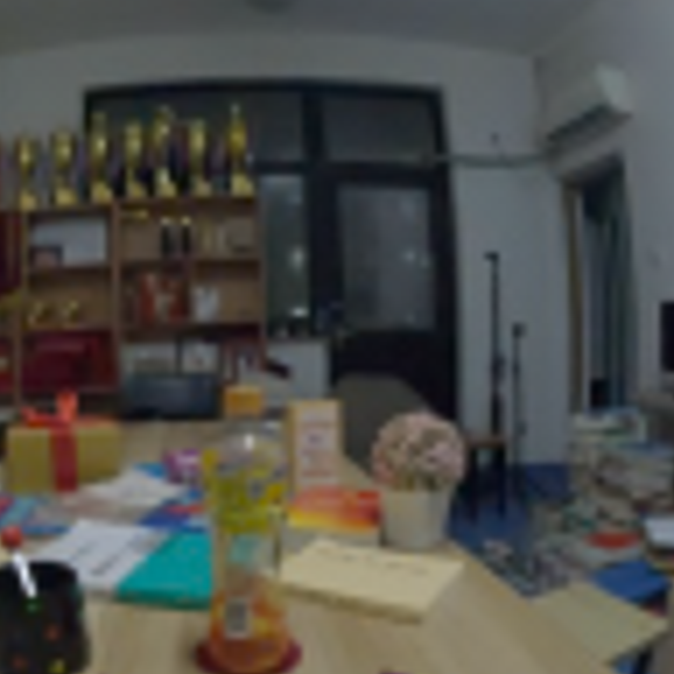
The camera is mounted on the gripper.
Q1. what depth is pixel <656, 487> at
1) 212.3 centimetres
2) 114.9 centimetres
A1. 1)

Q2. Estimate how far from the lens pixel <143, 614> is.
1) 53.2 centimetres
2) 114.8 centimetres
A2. 1)

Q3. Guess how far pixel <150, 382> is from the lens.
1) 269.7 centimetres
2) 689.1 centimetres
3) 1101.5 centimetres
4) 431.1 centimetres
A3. 1)

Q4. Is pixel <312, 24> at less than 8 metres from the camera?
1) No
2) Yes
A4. 2)

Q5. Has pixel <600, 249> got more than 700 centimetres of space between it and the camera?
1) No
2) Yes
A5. 1)

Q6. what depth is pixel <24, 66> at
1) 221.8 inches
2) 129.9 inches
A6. 2)

